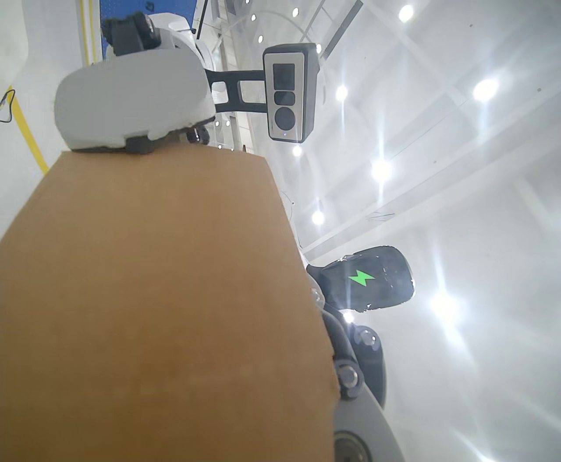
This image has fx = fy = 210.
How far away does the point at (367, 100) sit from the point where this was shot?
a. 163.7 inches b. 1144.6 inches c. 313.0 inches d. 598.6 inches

a.

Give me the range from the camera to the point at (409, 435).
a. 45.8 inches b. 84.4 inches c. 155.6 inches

c.

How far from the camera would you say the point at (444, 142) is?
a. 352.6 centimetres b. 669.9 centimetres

a.

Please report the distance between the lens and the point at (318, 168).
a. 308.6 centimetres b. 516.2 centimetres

b.

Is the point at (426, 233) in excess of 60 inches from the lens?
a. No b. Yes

b.

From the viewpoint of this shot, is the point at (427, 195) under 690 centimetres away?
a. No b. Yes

b.

